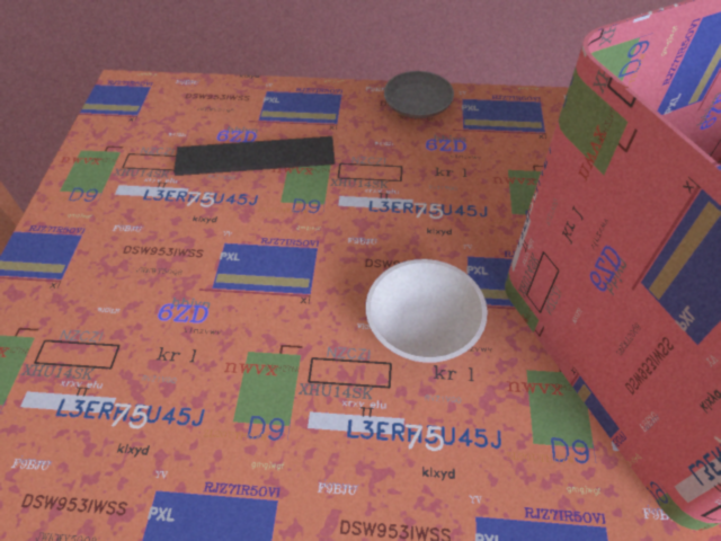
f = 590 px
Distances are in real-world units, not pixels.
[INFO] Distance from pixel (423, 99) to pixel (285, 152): 136 millimeters
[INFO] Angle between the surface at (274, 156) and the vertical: 90 degrees
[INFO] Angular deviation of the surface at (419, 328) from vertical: 90 degrees
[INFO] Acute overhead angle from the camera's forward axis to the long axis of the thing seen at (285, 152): 86 degrees
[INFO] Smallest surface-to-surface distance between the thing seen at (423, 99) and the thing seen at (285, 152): 59 millimeters
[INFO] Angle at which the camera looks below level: 54 degrees
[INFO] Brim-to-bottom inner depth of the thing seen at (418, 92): 8 millimeters
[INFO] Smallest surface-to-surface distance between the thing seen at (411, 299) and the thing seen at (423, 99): 162 millimeters
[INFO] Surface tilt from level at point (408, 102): 0 degrees
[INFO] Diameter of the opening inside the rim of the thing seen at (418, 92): 58 millimeters
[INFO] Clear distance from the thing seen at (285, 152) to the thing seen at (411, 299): 128 millimeters
